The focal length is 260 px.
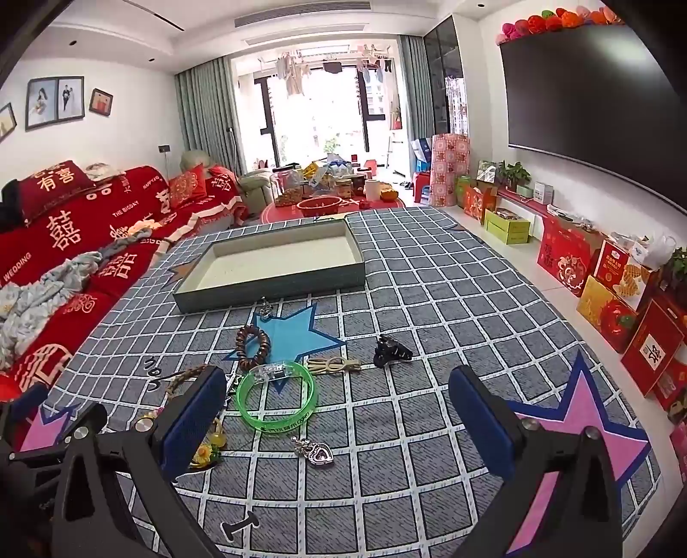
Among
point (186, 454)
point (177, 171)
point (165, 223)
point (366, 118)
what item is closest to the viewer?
point (186, 454)

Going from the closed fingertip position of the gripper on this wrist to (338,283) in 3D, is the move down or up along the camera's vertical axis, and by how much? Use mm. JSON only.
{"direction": "up", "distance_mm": 51}

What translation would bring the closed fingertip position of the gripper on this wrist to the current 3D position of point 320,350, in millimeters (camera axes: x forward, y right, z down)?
(145, -18, 23)

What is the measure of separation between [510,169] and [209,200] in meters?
2.666

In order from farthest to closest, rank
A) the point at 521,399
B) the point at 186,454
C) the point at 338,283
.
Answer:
the point at 338,283 > the point at 521,399 > the point at 186,454

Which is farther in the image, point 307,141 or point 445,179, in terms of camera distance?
point 307,141

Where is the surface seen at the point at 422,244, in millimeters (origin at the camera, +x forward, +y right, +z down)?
(468, 160, -91)

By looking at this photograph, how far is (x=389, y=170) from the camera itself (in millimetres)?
4504

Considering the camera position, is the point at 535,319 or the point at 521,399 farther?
the point at 535,319

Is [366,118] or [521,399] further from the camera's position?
[366,118]

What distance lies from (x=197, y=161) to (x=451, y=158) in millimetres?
2689

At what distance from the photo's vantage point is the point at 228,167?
3.084 metres

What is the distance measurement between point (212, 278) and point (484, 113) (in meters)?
2.947

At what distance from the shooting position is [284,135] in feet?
13.603

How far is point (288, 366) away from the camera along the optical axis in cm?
24.1

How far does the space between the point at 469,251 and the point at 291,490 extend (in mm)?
441

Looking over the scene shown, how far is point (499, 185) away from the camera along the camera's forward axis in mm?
2033

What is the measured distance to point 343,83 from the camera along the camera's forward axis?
11.759 feet

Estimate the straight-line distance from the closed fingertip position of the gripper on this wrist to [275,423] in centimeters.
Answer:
10.5

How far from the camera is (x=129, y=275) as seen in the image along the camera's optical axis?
919mm

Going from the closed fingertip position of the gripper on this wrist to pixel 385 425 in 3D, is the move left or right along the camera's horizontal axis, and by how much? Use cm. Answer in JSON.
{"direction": "right", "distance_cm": 3.9}

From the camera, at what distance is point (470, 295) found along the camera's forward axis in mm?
320

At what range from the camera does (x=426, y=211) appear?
632 mm

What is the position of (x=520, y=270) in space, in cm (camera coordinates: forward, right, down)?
(137.8, 116.9, -14.7)

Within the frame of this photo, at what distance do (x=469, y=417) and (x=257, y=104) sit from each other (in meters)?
5.238

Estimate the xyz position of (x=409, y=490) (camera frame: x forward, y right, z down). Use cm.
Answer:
(14.1, 5.1, 13.7)

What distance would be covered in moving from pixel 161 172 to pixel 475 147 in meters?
3.456
